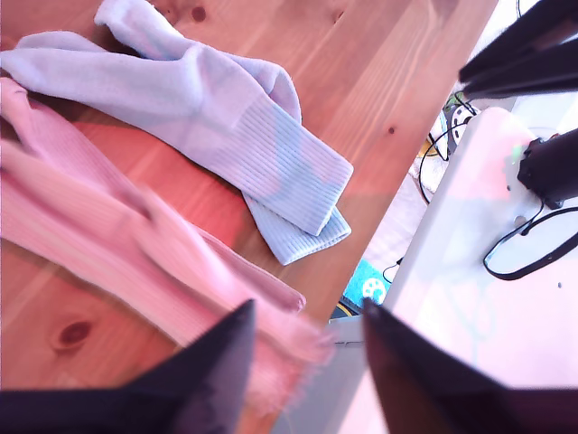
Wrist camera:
the surface at (439, 334) compared to the surface at (253, 145), nearer	the surface at (253, 145)
lens-to-surface at (107, 272) distance	23.6 cm
depth diff the surface at (289, 143) - the surface at (74, 82)	5.9 cm
depth of the surface at (333, 193)	30.6 cm
